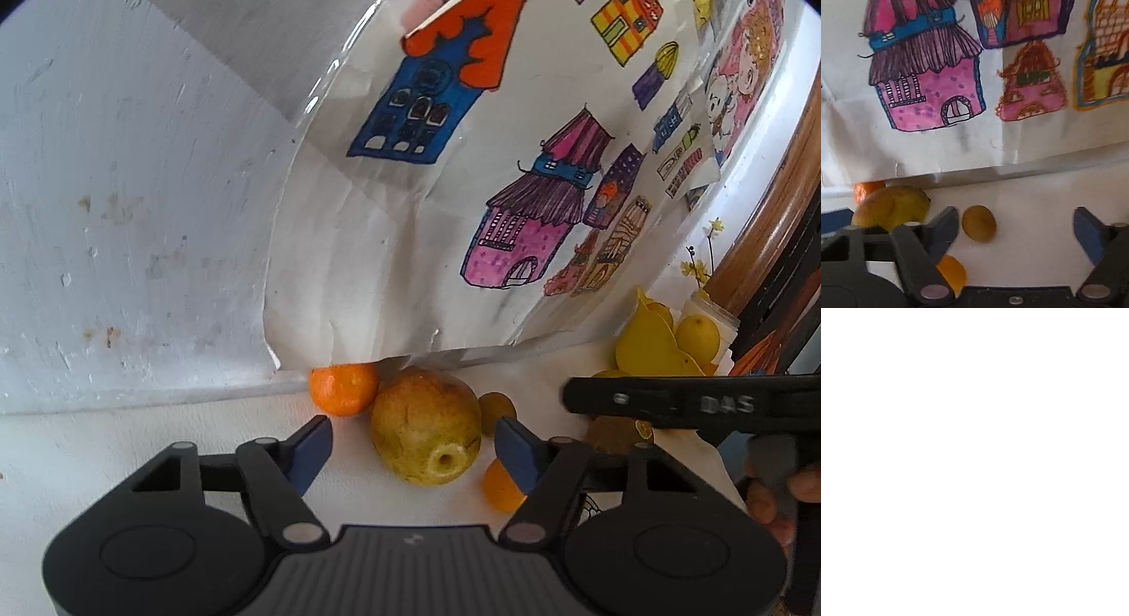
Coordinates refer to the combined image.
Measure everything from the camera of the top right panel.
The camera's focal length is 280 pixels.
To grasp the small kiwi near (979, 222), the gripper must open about three centimetres.
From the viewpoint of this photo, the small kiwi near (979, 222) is twenty centimetres away.
